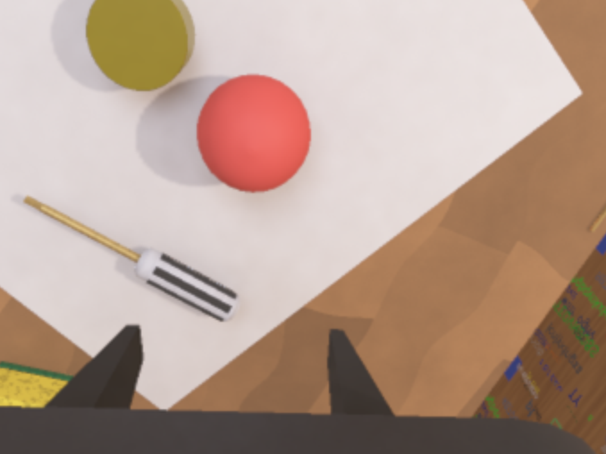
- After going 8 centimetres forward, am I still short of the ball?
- yes
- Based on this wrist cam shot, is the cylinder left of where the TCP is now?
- yes
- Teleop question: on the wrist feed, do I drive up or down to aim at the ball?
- up
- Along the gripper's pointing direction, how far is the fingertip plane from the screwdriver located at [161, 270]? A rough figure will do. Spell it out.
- eighteen centimetres
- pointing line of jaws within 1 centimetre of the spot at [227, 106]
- no
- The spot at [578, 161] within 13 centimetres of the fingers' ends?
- no
